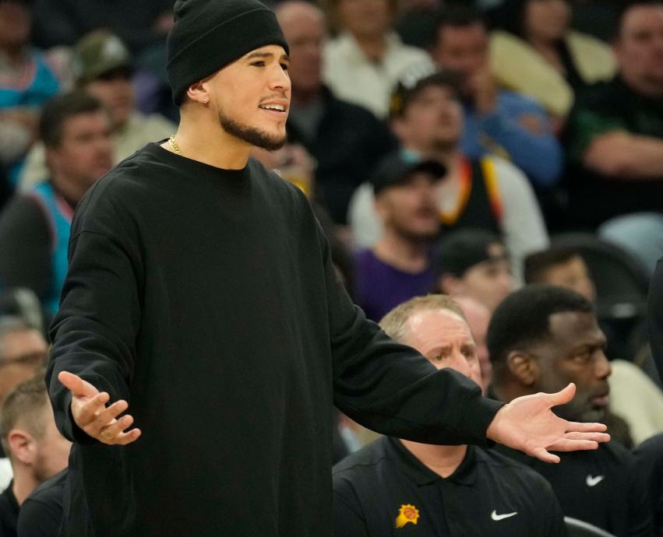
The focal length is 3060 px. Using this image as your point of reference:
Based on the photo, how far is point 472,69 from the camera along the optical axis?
17781 mm

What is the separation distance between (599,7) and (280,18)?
6.18 meters

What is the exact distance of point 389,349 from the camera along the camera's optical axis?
7.09m

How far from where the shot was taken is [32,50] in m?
17.4

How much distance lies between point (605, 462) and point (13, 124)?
23.4 feet

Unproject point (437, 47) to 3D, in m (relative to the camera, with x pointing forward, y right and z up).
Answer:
(18.25, 0.63, 1.32)

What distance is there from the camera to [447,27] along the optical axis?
1805 centimetres

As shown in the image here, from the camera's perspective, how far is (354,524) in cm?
806

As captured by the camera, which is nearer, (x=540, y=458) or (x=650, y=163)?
(x=540, y=458)

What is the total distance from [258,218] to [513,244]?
930 centimetres

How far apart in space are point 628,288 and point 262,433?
28.9 ft

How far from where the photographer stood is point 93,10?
1807cm

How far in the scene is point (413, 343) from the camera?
8603 mm

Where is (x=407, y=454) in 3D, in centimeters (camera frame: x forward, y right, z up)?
(842, 21, -51)

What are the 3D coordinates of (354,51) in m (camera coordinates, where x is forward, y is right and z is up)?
(17.90, 0.13, 1.27)

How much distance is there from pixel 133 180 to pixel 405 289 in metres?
7.84

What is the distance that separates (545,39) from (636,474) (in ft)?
34.3

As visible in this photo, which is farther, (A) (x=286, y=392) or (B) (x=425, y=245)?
(B) (x=425, y=245)

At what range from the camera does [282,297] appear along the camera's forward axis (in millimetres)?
6582

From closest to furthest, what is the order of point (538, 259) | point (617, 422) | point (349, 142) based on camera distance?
1. point (617, 422)
2. point (538, 259)
3. point (349, 142)

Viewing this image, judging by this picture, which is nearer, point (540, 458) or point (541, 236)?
point (540, 458)

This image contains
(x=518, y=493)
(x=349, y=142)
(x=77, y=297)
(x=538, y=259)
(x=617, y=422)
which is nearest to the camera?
(x=77, y=297)

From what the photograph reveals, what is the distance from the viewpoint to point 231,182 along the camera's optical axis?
263 inches
